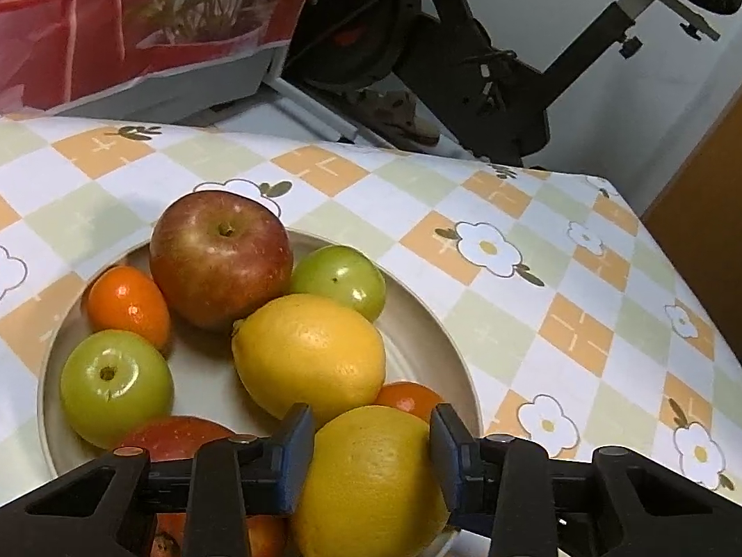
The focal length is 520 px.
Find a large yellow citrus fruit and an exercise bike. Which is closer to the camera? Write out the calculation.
Large yellow citrus fruit: at (308, 349), depth ≈ 19.9 cm
Exercise bike: at (366, 28), depth ≈ 114.9 cm
Depths: 19.9 < 114.9
Closer to the camera: large yellow citrus fruit
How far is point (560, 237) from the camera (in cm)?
42.3
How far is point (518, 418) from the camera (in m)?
0.28
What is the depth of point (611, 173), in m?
1.30
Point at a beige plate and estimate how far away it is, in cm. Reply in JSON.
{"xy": [420, 349], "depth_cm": 27.2}
